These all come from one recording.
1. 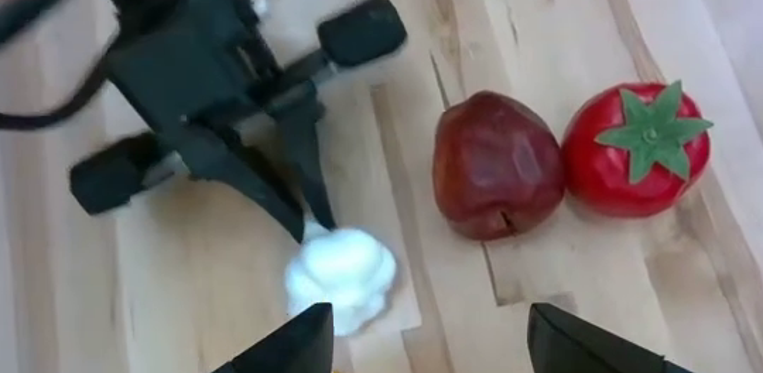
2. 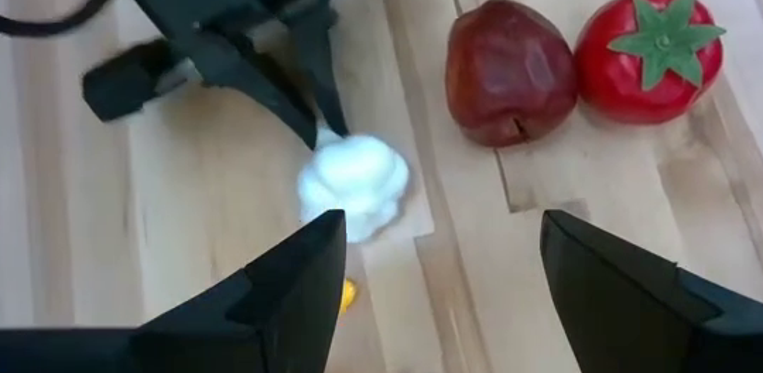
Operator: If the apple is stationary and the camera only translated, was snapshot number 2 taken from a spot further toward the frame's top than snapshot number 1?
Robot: no
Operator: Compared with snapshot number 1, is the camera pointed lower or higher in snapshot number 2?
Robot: lower
